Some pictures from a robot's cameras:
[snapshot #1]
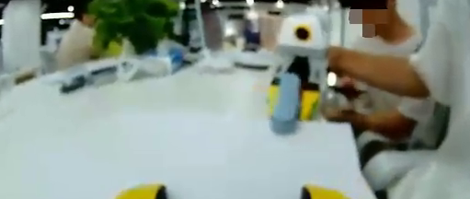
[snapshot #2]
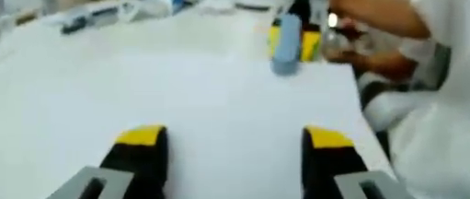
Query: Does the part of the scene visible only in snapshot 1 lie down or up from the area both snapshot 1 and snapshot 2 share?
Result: up
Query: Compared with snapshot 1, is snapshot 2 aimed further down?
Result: yes
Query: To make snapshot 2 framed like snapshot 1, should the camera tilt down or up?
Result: up
